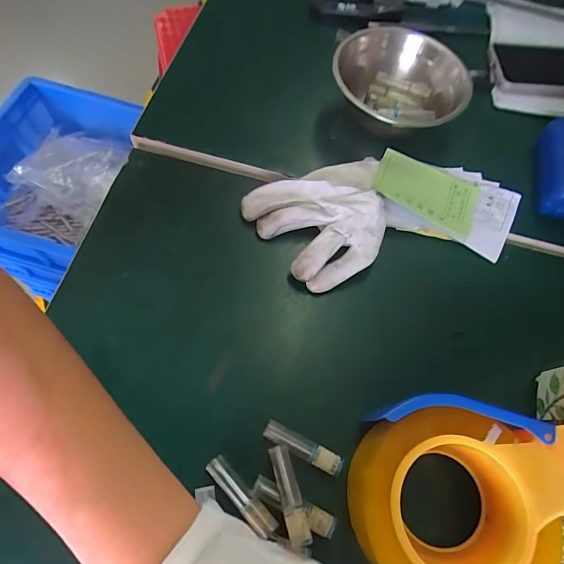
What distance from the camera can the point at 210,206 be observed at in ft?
1.14

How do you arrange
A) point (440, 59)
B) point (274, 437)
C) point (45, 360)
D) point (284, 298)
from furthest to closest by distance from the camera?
point (440, 59) → point (284, 298) → point (274, 437) → point (45, 360)

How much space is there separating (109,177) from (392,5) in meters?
0.46

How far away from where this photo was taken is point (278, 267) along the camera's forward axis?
32.5cm

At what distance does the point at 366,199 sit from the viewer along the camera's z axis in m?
0.33

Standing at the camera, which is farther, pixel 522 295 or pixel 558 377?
pixel 522 295

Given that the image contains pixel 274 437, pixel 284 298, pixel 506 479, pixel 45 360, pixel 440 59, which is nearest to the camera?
pixel 45 360

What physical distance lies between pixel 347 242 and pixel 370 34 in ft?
0.72

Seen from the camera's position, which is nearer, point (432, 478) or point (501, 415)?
point (501, 415)

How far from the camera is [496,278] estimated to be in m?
0.34

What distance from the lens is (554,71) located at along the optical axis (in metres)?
0.42

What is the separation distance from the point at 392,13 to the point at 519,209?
27.1 centimetres

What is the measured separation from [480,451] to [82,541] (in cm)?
21.3

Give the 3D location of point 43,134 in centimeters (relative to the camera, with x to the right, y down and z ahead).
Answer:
(-43.1, -26.7, 70.0)

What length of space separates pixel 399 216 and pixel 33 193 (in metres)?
0.60

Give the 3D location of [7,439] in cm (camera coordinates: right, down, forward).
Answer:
(-11.3, 6.4, 15.9)

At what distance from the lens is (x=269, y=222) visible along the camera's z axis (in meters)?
0.33

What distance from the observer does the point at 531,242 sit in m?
0.35

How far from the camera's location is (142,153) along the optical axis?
1.171 feet

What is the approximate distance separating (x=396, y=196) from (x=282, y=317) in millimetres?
148

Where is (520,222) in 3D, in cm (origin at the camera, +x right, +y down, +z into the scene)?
(21.7, -5.4, 35.2)

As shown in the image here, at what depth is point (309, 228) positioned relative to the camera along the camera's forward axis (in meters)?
0.34

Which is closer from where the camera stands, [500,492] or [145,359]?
[500,492]
